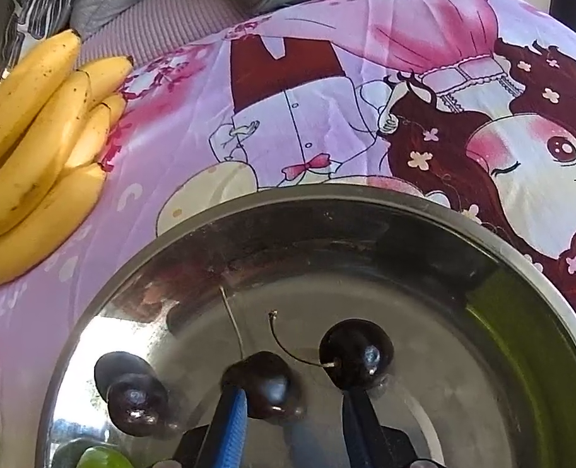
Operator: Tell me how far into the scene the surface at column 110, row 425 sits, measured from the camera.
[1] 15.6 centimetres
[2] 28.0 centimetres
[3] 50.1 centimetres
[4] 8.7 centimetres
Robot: [1]
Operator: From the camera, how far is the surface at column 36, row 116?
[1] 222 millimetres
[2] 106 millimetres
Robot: [1]
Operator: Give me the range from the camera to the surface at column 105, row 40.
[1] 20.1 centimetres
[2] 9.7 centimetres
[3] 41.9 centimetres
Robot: [3]
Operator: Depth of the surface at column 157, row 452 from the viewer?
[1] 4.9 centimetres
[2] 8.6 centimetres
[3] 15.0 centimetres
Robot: [3]
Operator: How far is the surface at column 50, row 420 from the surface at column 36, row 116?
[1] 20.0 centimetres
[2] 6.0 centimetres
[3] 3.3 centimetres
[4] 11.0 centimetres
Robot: [1]
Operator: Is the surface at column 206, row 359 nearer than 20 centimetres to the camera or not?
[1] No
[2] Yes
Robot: [2]
